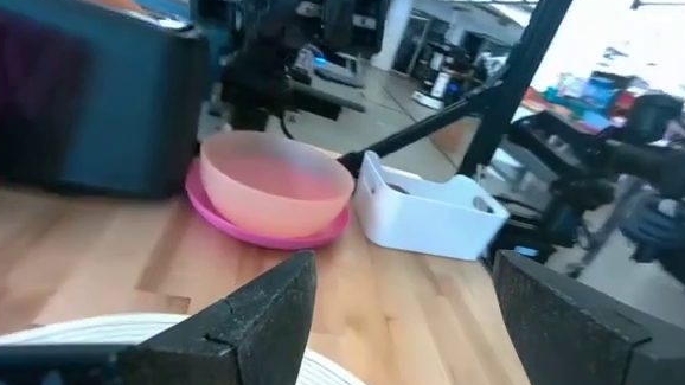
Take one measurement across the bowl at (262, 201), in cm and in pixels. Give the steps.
Actual span ~ 15.0 cm
Opposite edges: (201, 162), (343, 209)
Apparent span = sqrt((343 - 201)**2 + (209 - 162)**2) = 150 px
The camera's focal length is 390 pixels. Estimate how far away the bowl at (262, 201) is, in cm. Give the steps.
Depth = focal length * actual span / apparent span = 390 * 15.0 / 150 = 39.0 cm
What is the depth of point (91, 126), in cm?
35.0
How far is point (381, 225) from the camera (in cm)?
46.3
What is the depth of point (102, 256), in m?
0.314
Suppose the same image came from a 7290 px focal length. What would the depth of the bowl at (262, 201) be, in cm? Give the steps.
Depth = focal length * actual span / apparent span = 7290 * 15.0 / 150 = 729.0 cm
